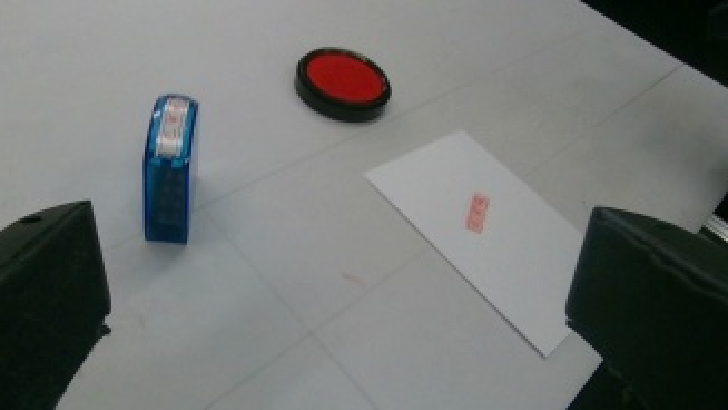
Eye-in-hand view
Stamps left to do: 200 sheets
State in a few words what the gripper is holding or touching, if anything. Nothing, it's empty
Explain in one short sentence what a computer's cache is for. A cache keeps frequently used data close at hand so it can be accessed faster.
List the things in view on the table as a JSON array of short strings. ["blue stamp", "red ink pad", "white paper"]
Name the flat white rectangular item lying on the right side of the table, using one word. Paper
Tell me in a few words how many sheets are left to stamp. 200 sheets
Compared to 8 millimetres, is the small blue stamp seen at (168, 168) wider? yes
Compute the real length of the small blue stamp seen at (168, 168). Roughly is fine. about 69 millimetres
